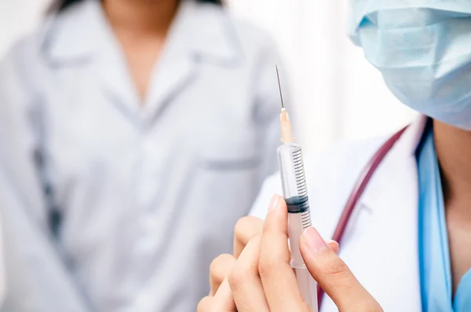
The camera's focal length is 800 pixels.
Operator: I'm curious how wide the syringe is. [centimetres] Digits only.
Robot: 1.1
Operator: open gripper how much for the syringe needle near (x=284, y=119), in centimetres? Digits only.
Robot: 0.6
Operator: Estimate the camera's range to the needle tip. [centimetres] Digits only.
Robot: 45.3
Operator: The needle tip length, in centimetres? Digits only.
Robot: 2.5
